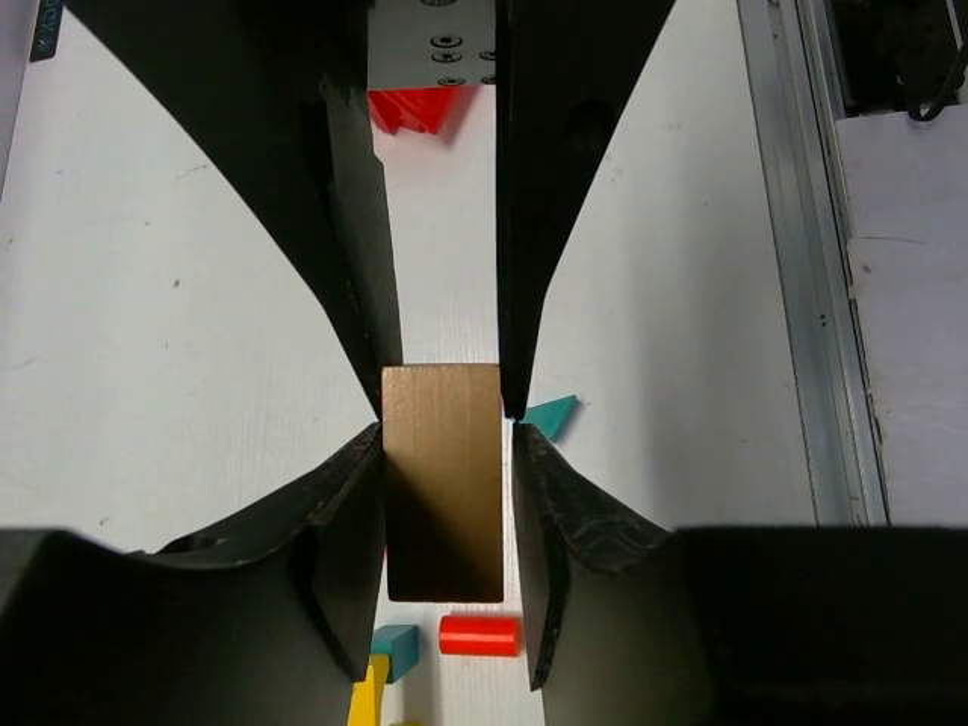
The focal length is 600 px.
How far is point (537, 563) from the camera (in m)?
0.09
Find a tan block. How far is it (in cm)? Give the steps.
Location: (442, 484)
Endpoints: (441, 363), (444, 601)
Span in the image = √((444 - 441)² + (601 - 363)²) = 238 px
Real span ≈ 4.9 cm
Depth = focal length × real span / span in the image = 600 × 4.9 / 238 = 12.4 cm
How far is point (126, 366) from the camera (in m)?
0.51
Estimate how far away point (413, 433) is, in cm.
12.2
